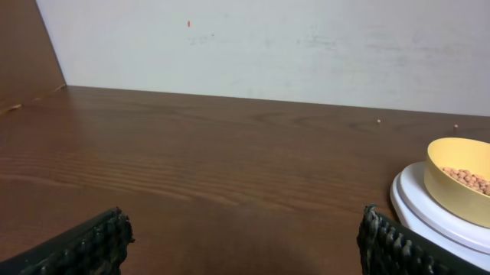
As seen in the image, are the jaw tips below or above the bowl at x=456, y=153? The jaw tips appear below the bowl at x=456, y=153 in the image.
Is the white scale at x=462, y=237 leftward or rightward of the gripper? Right!
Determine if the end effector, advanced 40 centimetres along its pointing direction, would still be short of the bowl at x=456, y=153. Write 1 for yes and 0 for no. 0
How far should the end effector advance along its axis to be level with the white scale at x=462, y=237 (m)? I'd say 0.111 metres.
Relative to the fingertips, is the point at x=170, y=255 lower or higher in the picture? In the picture, the point at x=170, y=255 appears lower than the fingertips.
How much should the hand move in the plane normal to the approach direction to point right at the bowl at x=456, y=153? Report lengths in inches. Move the gripper 10.6 inches to the right and 3.3 inches down.
